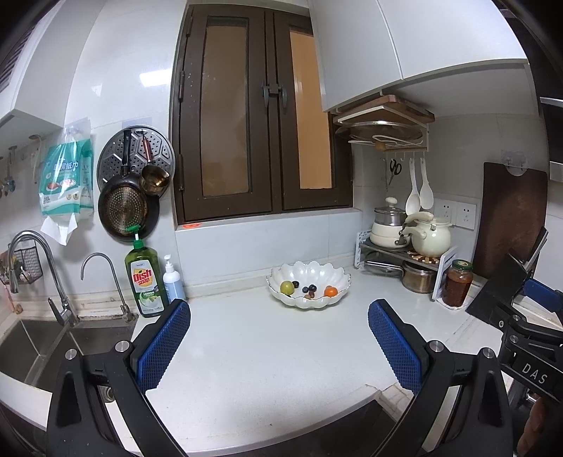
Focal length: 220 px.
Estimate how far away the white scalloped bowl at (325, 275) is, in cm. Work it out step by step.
Physical span ≈ 27.4 cm
Edge pixels: (268, 285), (349, 285)
Span in the image = 349 − 268 = 81 px
Depth = focal length × physical span / span in the image = 220 × 27.4 / 81 = 74.4 cm
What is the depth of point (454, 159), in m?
0.570
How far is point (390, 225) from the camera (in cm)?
74.8
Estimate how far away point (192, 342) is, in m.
0.490
